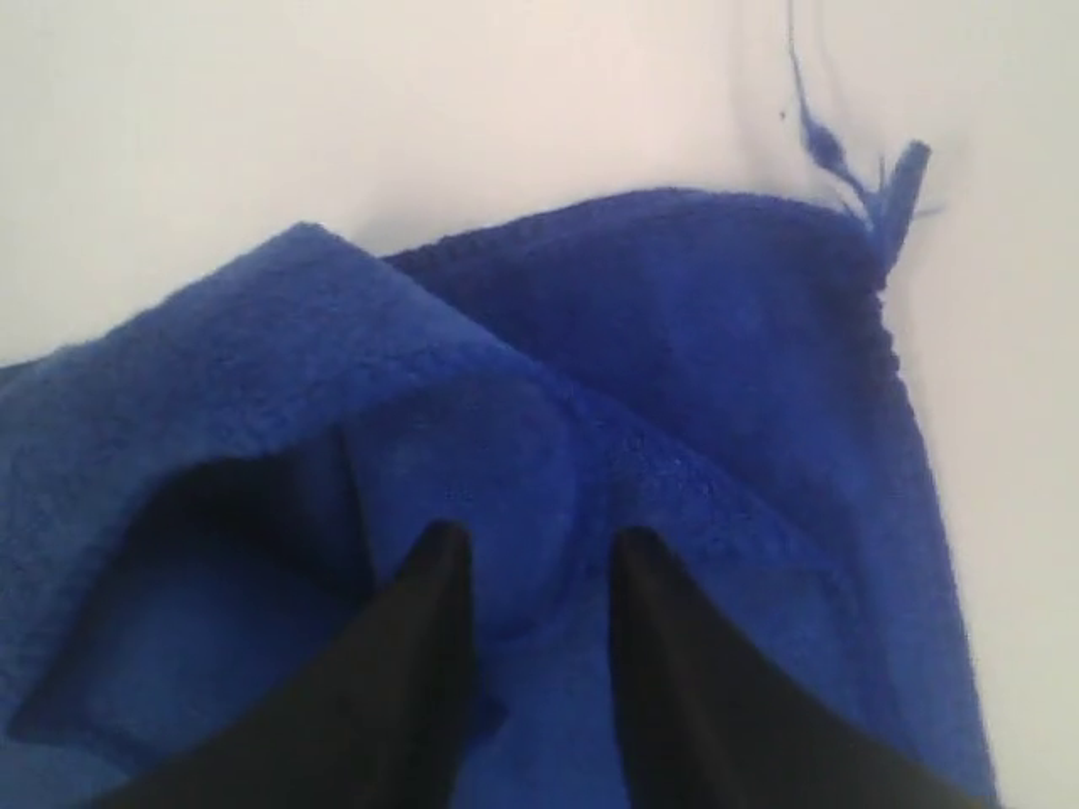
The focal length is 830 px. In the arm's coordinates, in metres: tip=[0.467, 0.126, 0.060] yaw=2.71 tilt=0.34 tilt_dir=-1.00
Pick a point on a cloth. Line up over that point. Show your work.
Cloth: pixel (668, 361)
Spot straight below the gripper: (584, 511)
Error right in the image ≈ 0.013 m
Error up in the image ≈ 0.027 m
Image right, in the arm's axes = (cos(yaw), sin(yaw)) = (cos(2.71), sin(2.71)) = (-0.908, 0.418)
Image up, in the arm's axes = (-sin(yaw), cos(yaw)) = (-0.418, -0.908)
Move = error right × image right + error up × image up = 0.013 × (-0.908, 0.418) + 0.027 × (-0.418, -0.908) = (-0.023, -0.019) m
New position = tip + move = (0.467, 0.126) + (-0.023, -0.019) = (0.444, 0.107) m
Distance to move = √((-0.023)² + (-0.019)²) = 0.030 m
Lined up to begin with (within 0.02 m)? 0.030 ≥ 0.02, so no
